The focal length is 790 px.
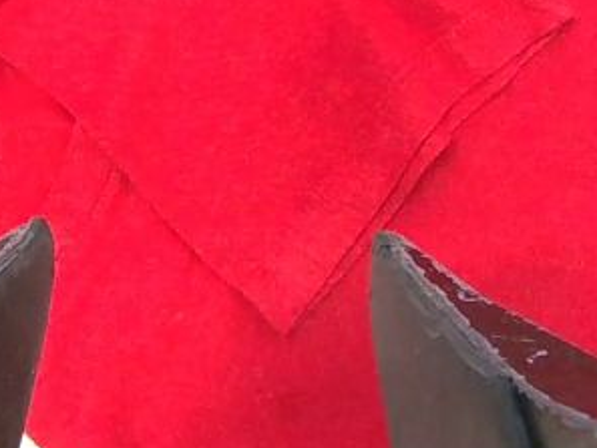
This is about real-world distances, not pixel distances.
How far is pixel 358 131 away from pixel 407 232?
0.143ft

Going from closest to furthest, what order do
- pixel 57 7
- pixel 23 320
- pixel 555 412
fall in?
pixel 555 412, pixel 23 320, pixel 57 7

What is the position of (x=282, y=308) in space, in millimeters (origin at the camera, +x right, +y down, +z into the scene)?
(-7, 32, 304)

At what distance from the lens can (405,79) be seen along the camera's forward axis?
310mm

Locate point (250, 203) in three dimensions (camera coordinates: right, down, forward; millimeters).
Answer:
(-19, -8, 304)

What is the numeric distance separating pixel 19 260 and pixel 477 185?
0.733 ft

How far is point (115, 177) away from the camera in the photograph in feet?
0.985

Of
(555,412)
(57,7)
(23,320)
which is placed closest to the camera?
(555,412)

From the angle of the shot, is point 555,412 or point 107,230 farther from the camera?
point 107,230

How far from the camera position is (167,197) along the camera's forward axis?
0.301m

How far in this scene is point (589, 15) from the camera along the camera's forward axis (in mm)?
321

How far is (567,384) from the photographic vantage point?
8.2 centimetres

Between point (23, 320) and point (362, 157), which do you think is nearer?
point (23, 320)

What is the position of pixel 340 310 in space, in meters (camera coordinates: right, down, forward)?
(0.016, 0.033, 0.309)

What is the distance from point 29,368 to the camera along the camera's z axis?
5.30 inches

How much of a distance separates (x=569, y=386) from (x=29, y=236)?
0.092 meters

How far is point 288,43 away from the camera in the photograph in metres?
0.306

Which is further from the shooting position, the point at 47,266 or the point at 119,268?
the point at 119,268

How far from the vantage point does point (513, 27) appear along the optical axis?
316 millimetres

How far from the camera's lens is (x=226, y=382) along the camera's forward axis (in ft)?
0.999

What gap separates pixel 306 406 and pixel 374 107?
118 mm

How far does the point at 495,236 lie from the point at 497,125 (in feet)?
0.143

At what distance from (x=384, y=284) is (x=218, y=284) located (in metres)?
0.171
